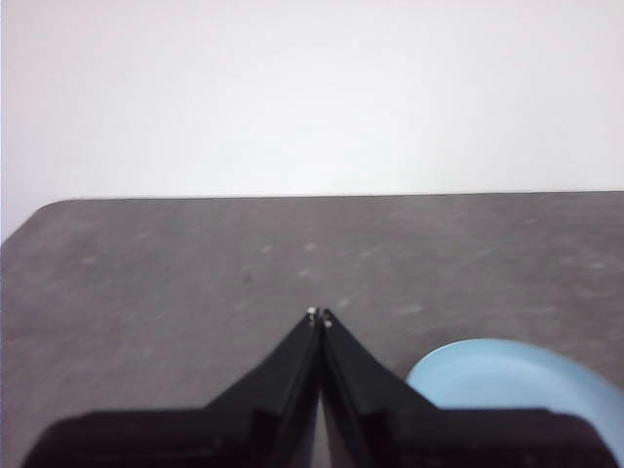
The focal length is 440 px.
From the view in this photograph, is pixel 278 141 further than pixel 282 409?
Yes

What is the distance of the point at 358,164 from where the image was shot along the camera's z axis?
82.1cm

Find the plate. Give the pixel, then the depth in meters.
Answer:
(517,374), 0.436 meters

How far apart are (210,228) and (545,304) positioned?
0.485 m

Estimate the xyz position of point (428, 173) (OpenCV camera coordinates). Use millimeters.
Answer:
(209, -119, 852)

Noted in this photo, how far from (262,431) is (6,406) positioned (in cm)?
43.2

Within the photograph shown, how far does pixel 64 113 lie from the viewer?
2.314ft

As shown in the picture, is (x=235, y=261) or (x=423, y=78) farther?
(x=423, y=78)

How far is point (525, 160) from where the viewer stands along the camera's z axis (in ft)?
2.854

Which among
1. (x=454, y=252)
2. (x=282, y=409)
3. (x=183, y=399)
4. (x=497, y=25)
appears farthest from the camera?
(x=497, y=25)

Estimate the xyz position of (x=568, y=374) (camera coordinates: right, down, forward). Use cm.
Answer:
(23.8, 13.4, 42.6)

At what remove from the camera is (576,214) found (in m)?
0.808

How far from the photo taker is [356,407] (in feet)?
0.257

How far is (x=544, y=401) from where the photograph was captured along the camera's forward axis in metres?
0.409

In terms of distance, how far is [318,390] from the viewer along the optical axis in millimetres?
115

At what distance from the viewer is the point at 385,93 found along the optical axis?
76.4 centimetres

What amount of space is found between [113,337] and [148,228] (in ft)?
0.839

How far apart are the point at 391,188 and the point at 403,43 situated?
0.848 ft
